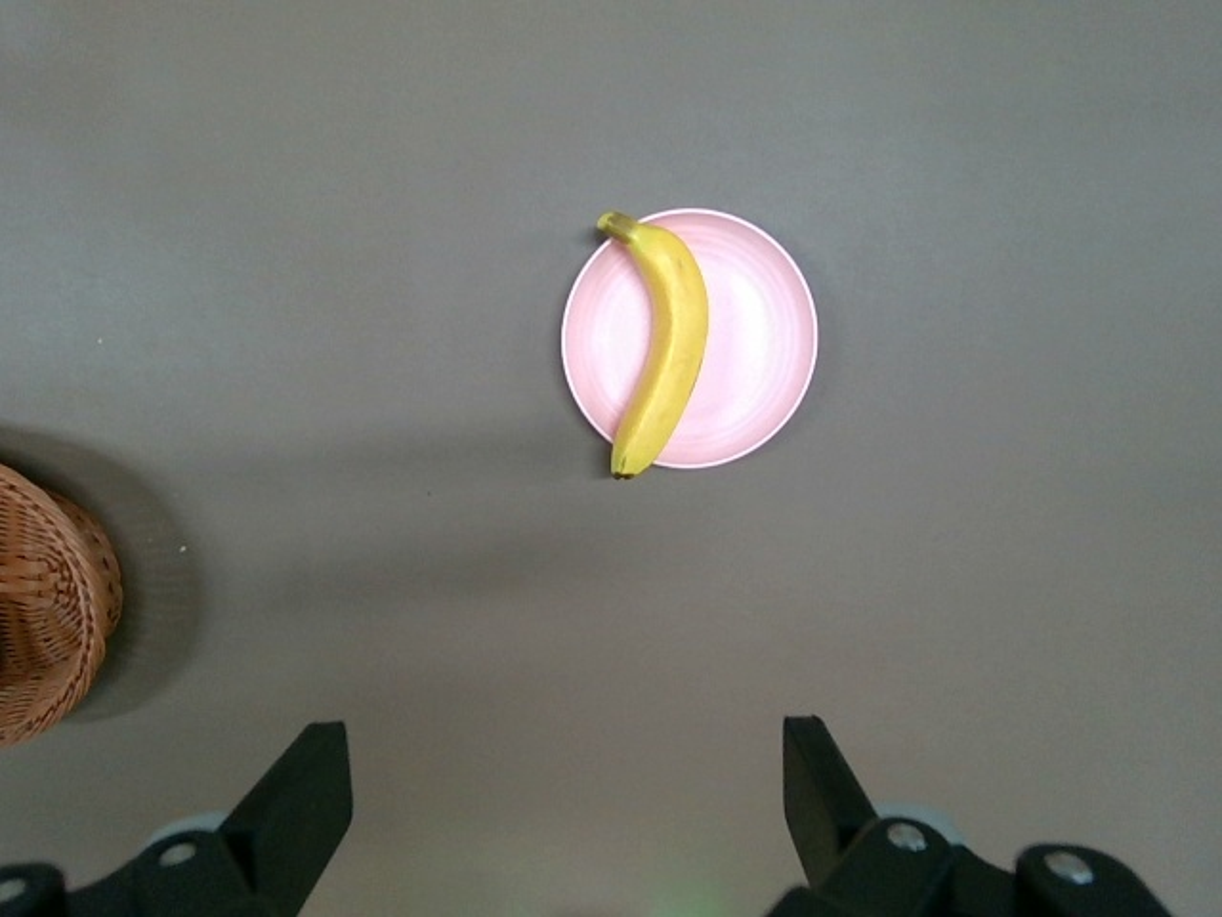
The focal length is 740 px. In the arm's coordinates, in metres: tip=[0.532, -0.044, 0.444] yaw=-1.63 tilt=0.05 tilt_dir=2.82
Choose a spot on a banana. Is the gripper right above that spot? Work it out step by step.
Banana: at (673, 276)
Going straight down, the gripper lands at: (604, 443)
Offset right in the picture ~ 0.052 m
Offset up in the picture ~ 0.128 m
Picture right, in the arm's axes = (cos(yaw), sin(yaw)) = (cos(-1.63), sin(-1.63)) = (-0.059, -0.998)
Picture up, in the arm's axes = (-sin(yaw), cos(yaw)) = (0.998, -0.059)
Move = offset right * picture right + offset up * picture up = 0.052 * (-0.059, -0.998) + 0.128 * (0.998, -0.059) = (0.125, -0.059) m
New position = tip + move = (0.532, -0.044) + (0.125, -0.059) = (0.657, -0.103) m
Length of the move = sqrt(0.125**2 + (-0.059)**2) = 0.138 m
Lined up (within 0.02 m)? 0.138 >= 0.02, so no
